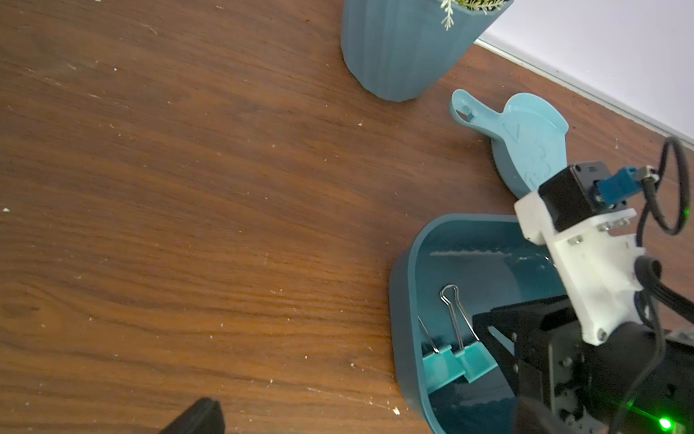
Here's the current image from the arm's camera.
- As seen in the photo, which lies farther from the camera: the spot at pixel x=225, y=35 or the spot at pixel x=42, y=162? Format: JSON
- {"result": "spot at pixel x=225, y=35"}
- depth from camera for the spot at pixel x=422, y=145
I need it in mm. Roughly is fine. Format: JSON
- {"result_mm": 336}
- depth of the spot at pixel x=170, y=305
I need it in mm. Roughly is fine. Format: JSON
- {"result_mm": 228}
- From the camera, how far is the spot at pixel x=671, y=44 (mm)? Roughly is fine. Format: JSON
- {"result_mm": 408}
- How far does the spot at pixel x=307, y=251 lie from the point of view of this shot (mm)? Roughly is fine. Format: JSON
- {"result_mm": 268}
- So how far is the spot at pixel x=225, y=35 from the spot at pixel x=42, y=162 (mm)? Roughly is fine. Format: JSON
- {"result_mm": 177}
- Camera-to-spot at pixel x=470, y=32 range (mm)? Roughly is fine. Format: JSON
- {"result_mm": 238}
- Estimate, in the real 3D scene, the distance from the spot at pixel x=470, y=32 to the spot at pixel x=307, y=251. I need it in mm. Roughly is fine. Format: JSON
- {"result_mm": 214}
